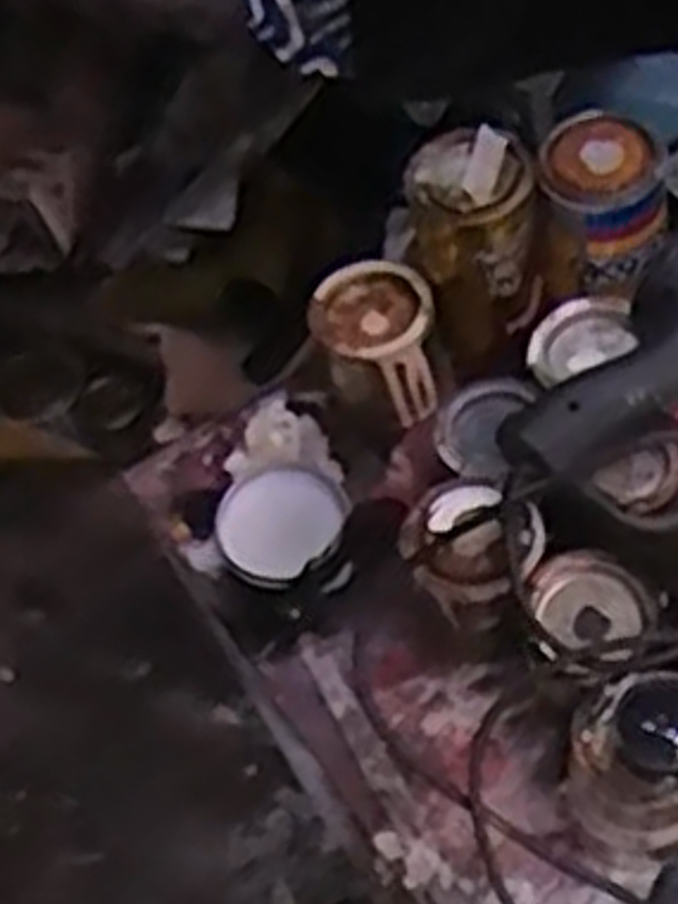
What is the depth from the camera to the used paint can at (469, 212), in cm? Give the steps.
Edges: (493, 126), (493, 298)
True size across the line of sight ≈ 9.8 cm
Apparent size = 298 - 126 = 172 px
Focal length ≈ 1510 px
Depth = focal length · true size / apparent size = 1510 · 9.8 / 172 = 86.0 cm
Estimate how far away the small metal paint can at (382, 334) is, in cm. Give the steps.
Edges: (383, 260), (383, 422)
True size across the line of sight ≈ 9.7 cm
Apparent size = 422 - 260 = 162 px
Depth = focal length · true size / apparent size = 1510 · 9.7 / 162 = 90.4 cm
